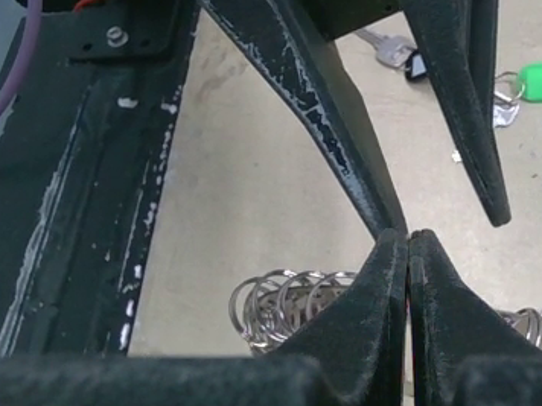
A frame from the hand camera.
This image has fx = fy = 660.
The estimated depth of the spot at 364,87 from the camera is 40.1 cm.
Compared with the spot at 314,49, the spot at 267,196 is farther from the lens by 22.8 cm.
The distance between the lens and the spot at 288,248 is 36.3 cm.
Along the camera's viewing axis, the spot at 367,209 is 15.4 cm out.
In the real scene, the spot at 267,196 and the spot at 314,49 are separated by 23.0 cm, point to point.
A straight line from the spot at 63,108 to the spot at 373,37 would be 20.1 cm long.
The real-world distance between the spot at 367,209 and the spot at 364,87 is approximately 26.0 cm.
